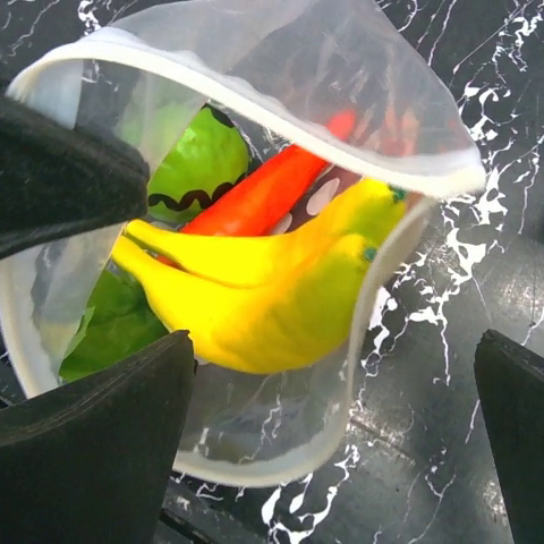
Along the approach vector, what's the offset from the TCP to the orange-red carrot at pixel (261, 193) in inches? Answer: roughly 5.5 inches
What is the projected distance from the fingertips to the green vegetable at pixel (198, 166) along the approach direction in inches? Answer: roughly 6.1 inches
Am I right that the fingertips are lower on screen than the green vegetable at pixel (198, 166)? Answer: yes
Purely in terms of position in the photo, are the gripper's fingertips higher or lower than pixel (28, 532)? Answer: higher
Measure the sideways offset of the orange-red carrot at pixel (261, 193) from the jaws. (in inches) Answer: 1.6 inches to the left
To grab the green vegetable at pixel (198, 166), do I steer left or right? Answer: left
